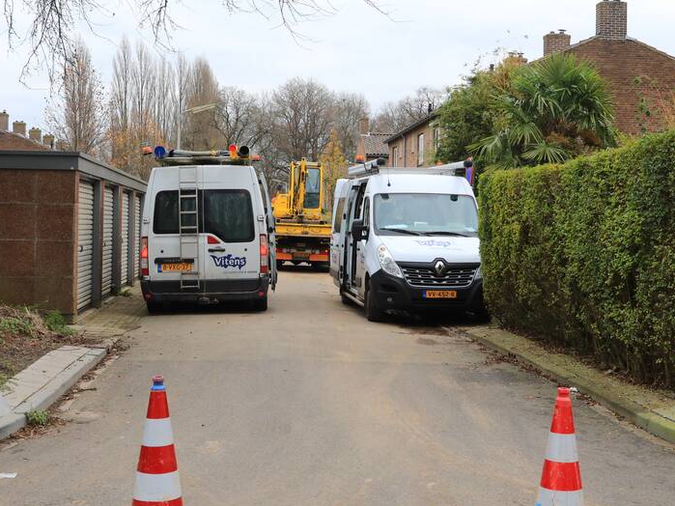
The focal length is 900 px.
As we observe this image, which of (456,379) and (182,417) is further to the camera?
(456,379)

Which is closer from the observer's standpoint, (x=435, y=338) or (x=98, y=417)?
(x=98, y=417)

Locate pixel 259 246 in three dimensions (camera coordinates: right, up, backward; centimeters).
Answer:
(-138, 11, -1599)

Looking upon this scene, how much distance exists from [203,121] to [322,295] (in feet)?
142

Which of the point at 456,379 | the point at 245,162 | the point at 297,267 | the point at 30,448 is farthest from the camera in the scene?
the point at 297,267

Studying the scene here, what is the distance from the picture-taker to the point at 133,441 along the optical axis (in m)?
7.11

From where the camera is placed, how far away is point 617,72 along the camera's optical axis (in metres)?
35.3

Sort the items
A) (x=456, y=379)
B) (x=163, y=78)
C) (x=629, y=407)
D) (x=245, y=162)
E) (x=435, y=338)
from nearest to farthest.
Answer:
(x=629, y=407)
(x=456, y=379)
(x=435, y=338)
(x=245, y=162)
(x=163, y=78)

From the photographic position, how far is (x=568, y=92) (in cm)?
1861

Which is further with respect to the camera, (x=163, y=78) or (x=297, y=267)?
(x=163, y=78)

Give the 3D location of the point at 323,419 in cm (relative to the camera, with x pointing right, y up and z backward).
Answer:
(-12, -144, -787)

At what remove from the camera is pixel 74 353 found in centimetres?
1084

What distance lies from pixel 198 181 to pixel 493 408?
29.0 feet

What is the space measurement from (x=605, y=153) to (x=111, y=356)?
648cm

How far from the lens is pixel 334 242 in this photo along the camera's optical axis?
19.9 meters

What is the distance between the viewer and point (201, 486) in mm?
5817

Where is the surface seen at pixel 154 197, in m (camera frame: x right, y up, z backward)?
(-3.24, 0.98, -15.94)

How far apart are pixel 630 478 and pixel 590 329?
4.14 meters

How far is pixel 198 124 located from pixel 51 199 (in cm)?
4956

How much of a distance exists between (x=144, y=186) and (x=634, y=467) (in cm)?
1889

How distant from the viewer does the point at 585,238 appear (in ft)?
33.3

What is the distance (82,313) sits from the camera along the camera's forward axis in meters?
15.3

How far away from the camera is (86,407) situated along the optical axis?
8.48m
